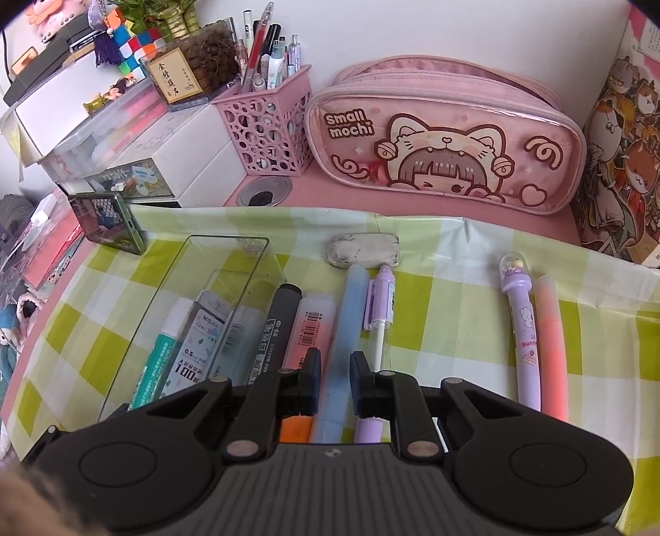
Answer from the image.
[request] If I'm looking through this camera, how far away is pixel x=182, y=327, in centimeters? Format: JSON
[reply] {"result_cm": 18.3}
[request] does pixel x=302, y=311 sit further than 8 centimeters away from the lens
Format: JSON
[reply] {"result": true}
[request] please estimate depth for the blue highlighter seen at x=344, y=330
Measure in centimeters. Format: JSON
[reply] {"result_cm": 18.2}
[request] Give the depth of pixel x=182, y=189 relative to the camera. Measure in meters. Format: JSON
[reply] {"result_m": 0.241}
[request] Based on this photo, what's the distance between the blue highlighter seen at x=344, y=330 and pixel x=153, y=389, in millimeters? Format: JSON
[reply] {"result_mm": 125}
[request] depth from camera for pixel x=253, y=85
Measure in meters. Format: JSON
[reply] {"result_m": 0.220}
